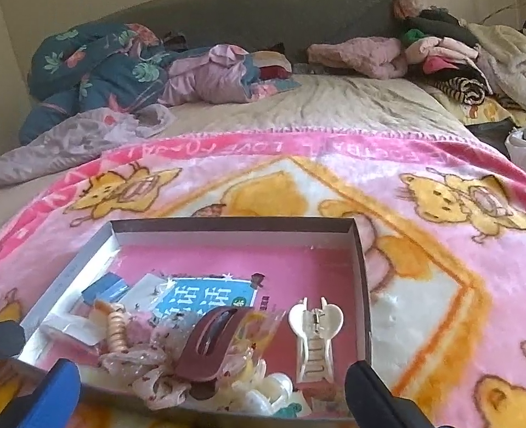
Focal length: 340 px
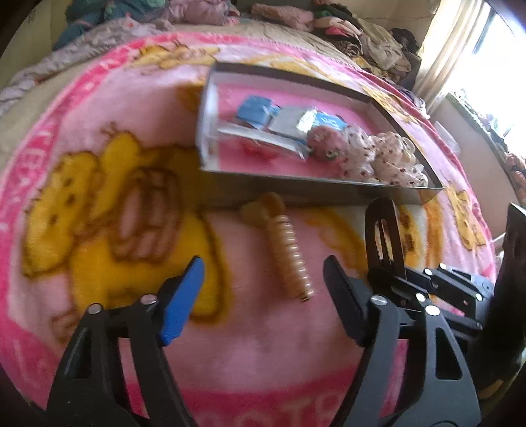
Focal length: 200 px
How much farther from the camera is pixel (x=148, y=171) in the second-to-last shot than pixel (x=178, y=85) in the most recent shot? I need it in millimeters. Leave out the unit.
398
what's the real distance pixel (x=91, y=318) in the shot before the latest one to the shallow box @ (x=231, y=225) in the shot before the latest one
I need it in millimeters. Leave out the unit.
184
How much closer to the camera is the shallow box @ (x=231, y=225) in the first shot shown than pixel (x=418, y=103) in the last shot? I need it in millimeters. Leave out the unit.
633
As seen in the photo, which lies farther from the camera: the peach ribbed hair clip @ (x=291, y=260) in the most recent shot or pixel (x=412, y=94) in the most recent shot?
pixel (x=412, y=94) in the most recent shot
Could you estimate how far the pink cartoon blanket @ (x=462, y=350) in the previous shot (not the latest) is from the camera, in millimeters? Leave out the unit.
232
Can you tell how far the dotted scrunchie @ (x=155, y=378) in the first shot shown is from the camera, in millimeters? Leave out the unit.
191
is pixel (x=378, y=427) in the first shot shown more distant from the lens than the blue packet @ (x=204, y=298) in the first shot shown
no
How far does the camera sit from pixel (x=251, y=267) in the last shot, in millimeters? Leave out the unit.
134
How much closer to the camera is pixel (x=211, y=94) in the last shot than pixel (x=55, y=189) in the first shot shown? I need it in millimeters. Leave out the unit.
393
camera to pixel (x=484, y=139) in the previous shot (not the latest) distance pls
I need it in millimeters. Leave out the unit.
1234
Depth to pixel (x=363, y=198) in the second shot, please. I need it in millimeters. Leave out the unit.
168
